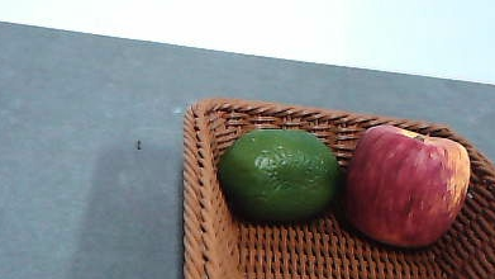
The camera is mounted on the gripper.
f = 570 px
[request] Need depth of the red-yellow apple at (409, 176) from the camera. Report lengths in mm. Reply in plain English.
[reply] The camera is 329 mm from the red-yellow apple at (409, 176).
[request] Width of the red-yellow apple at (409, 176) greater than 170 mm? (yes/no)
[reply] no
[request] How far is the red-yellow apple at (409, 176) located from the green fruit at (279, 175), in mm? Reply in plain English.
[reply] Just about 74 mm.
[request] Please report the distance between the lens and the green fruit at (279, 175). Report lengths in mm. Reply in plain English.
[reply] Depth: 341 mm.
